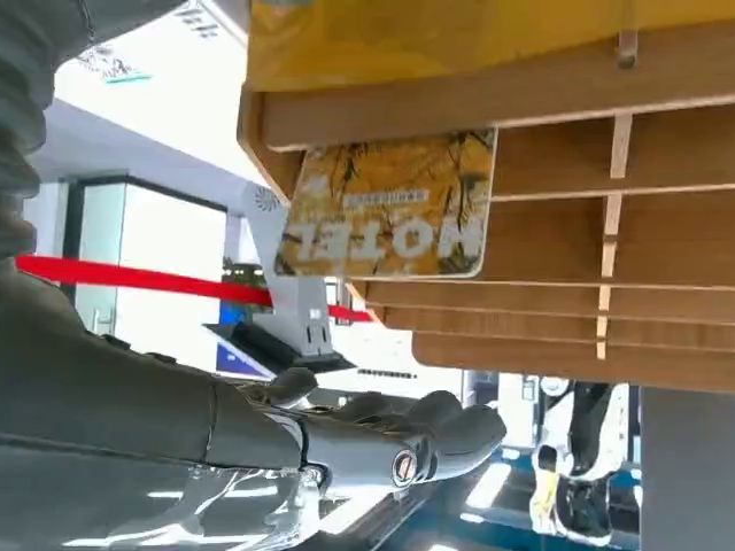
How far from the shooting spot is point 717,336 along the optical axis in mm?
188

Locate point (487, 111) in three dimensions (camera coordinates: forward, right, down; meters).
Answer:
(0.117, 0.028, -0.039)

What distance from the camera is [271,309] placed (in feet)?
4.861

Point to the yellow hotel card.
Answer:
(387, 206)

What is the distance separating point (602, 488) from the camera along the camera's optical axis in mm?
1927

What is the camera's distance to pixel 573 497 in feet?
6.247

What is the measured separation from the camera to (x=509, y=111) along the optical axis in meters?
0.115

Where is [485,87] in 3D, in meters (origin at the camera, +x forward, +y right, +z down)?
(0.117, 0.028, -0.045)

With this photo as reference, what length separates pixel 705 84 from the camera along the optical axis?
9.8 cm

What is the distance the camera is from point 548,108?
11.1 cm

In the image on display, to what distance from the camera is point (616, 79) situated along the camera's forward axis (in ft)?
0.344
